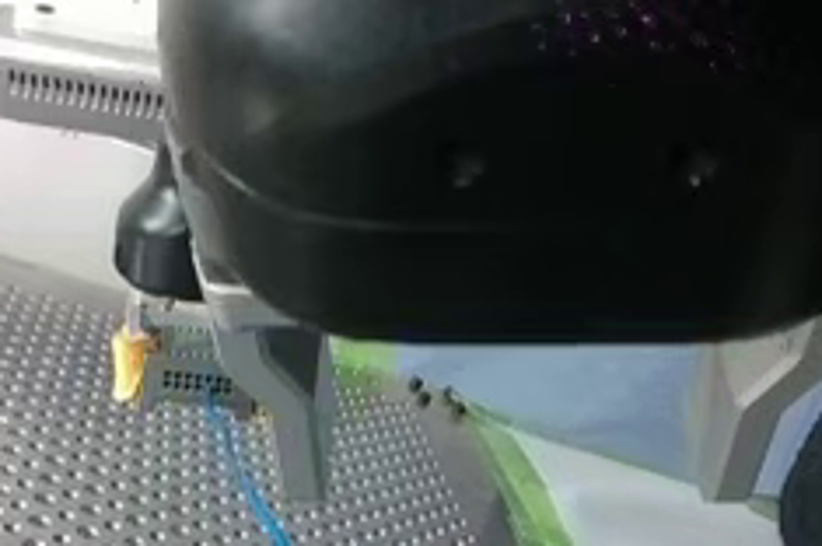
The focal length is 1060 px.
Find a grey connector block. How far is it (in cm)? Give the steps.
Pixel: (61, 75)
Endpoints: (60, 125), (77, 28)
Size in the image = sqrt((77 - 60)^2 + (125 - 28)^2) = 98 px
Actual size ≈ 3.0 cm
Depth = focal length * actual size / size in the image = 1060 * 3.0 / 98 = 32.4 cm
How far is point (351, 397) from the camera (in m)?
0.763
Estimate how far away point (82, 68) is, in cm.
30.3
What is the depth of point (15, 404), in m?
0.551
